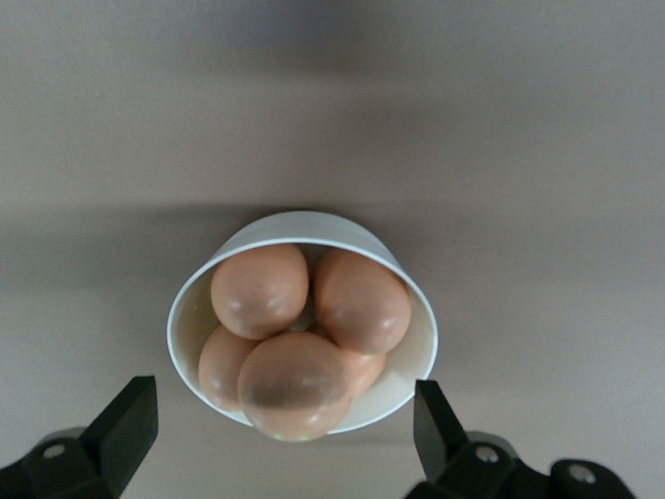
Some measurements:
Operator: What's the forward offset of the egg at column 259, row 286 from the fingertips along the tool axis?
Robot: 0.013 meters.
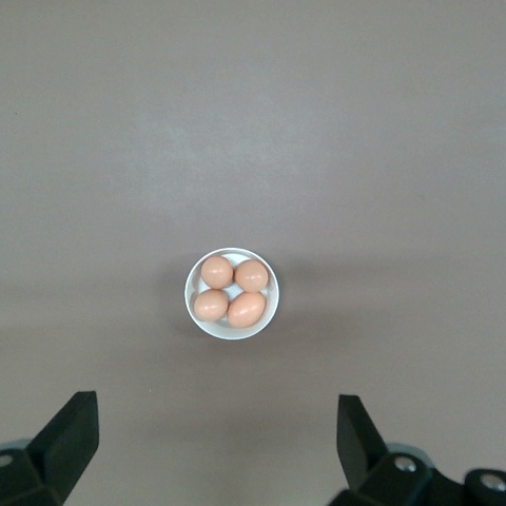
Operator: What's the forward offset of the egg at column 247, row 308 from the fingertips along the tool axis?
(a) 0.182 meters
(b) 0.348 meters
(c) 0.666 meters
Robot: b
